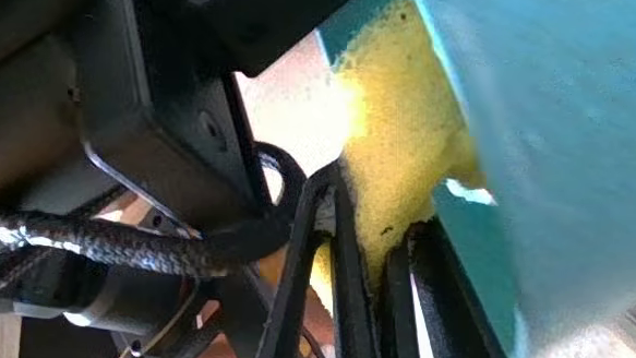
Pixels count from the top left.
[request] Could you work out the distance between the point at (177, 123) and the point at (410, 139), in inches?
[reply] They're about 2.0 in apart.
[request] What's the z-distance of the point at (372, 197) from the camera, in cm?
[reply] About 12.2 cm from the camera.
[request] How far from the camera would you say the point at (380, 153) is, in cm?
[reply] That's 12.3 cm.
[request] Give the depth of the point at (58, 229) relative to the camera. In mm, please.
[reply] About 174 mm from the camera.
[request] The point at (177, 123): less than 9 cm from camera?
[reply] No.
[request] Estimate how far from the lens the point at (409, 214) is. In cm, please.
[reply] It's about 12.3 cm away.
